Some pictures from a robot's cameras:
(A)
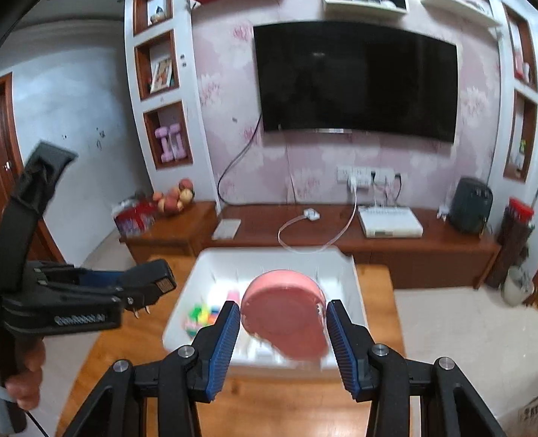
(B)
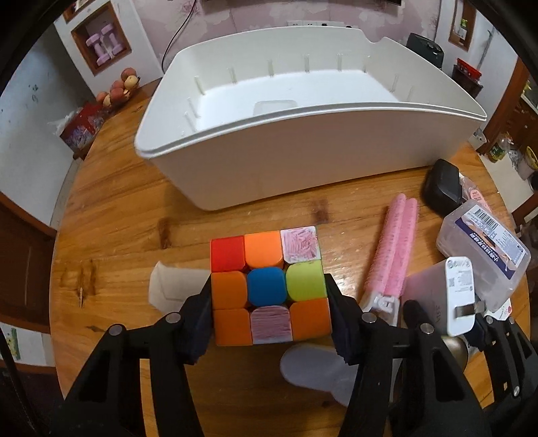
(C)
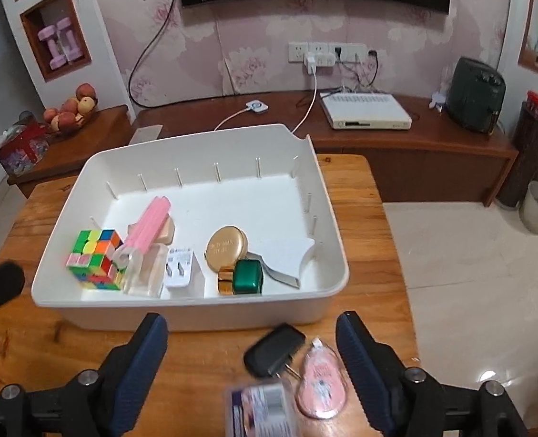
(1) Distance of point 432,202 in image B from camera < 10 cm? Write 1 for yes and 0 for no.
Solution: 0
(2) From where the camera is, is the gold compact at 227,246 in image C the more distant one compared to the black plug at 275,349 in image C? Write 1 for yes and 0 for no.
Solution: 1
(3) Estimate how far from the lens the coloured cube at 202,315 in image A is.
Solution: 36.5 cm
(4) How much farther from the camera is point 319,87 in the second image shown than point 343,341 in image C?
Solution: 13.4 cm
